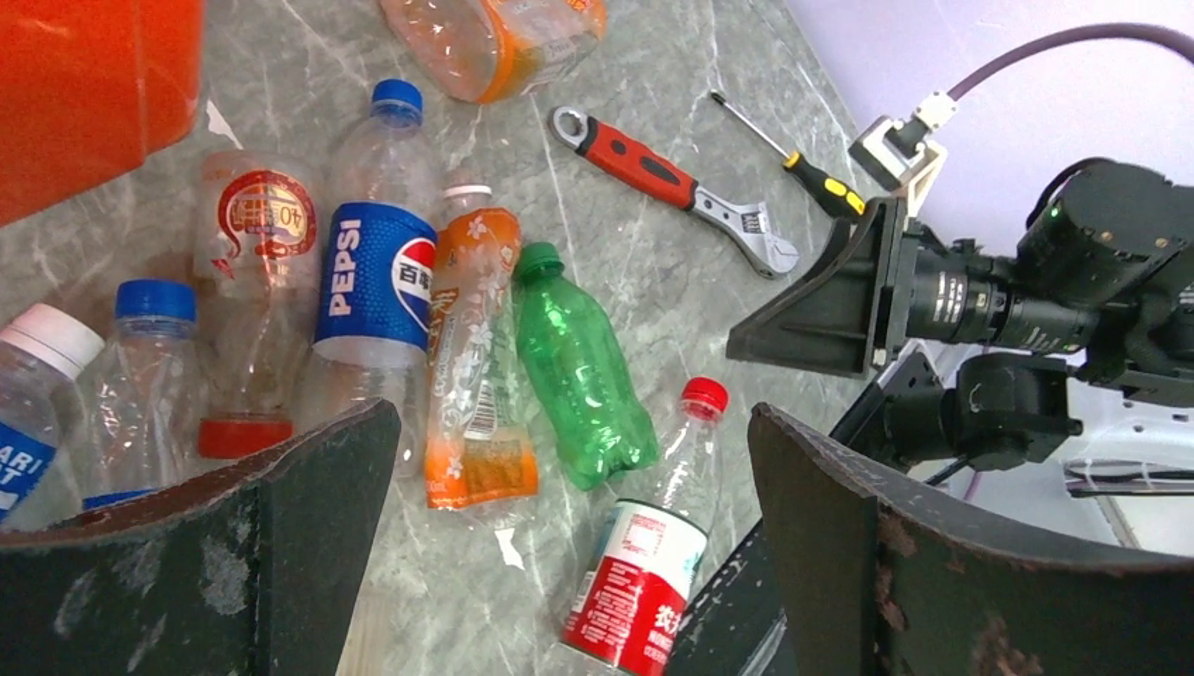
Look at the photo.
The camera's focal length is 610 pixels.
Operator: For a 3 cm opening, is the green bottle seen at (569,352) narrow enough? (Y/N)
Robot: N
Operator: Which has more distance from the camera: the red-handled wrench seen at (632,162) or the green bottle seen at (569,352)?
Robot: The red-handled wrench is further.
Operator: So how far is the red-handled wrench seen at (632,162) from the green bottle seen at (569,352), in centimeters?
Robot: My estimate is 19.1 cm.
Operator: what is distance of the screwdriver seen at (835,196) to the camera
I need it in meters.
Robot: The depth is 0.600 m.
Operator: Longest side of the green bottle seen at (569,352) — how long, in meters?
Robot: close to 0.156 m
